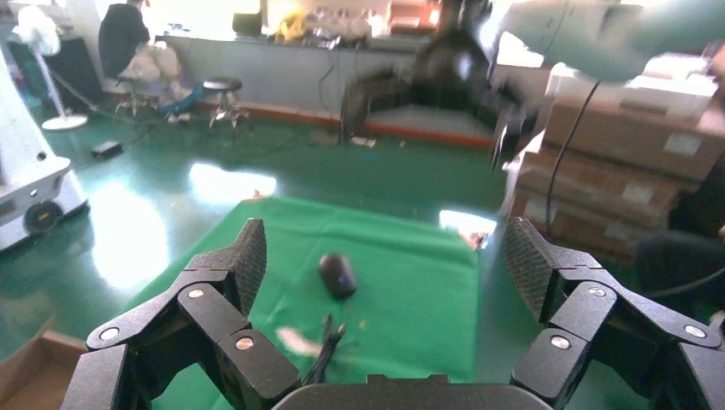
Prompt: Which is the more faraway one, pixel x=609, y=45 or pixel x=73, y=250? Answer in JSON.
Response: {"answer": "pixel x=73, y=250"}

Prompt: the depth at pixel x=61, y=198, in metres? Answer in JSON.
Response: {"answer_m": 2.29}

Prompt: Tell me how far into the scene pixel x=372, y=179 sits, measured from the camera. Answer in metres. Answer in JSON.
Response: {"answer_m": 2.89}

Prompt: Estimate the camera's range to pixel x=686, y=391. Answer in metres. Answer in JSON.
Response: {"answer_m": 0.08}

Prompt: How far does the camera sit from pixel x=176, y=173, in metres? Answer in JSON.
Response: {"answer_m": 2.85}

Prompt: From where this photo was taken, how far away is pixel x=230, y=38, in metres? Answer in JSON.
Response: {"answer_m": 3.66}

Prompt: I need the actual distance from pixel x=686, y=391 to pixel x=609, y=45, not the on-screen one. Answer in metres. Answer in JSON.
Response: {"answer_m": 0.55}

